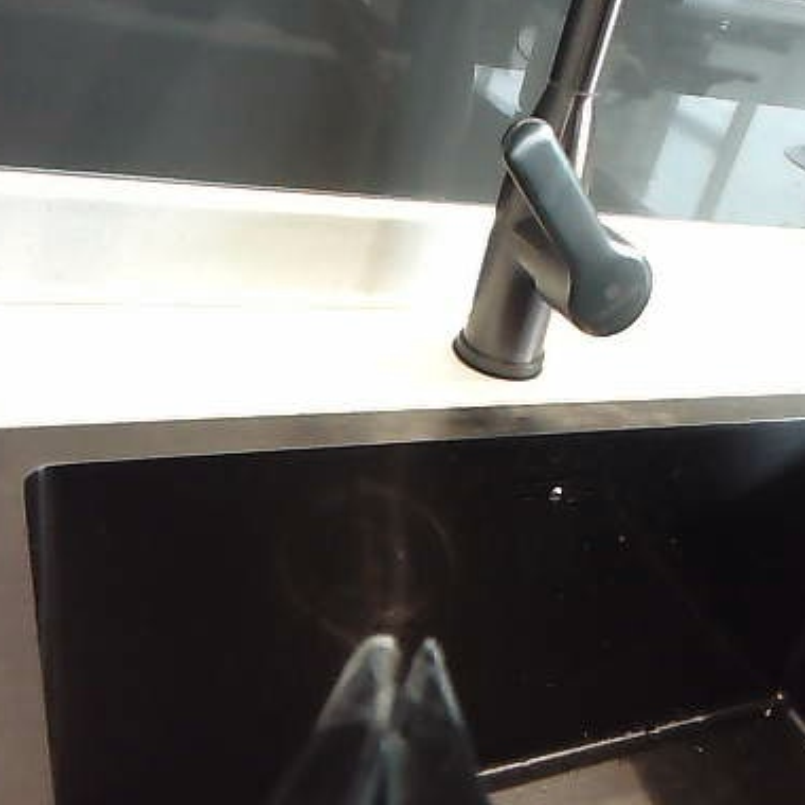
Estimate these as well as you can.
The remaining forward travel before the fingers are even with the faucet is 0.306 m.
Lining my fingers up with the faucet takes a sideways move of 0.030 m right.
